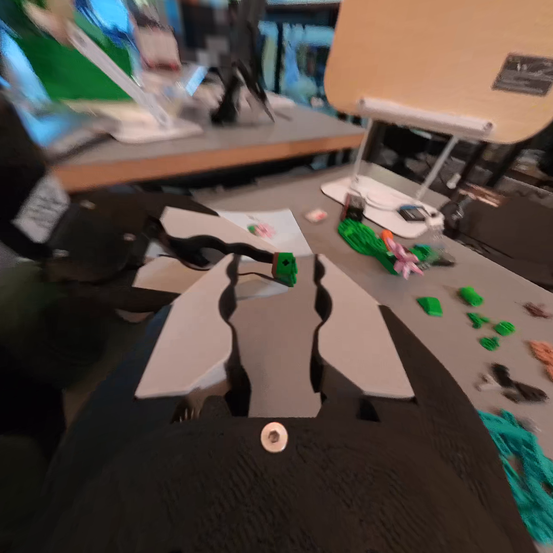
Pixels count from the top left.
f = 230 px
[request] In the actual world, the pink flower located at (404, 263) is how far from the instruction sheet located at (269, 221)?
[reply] 22.4 cm.
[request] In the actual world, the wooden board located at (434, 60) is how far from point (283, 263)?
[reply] 43.5 cm.
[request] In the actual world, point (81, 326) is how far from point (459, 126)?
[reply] 54.9 cm.
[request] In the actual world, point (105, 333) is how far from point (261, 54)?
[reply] 469.9 cm.
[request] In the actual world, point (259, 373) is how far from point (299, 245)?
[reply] 21.1 cm.
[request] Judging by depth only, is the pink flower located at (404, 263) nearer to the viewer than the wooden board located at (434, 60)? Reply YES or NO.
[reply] YES.
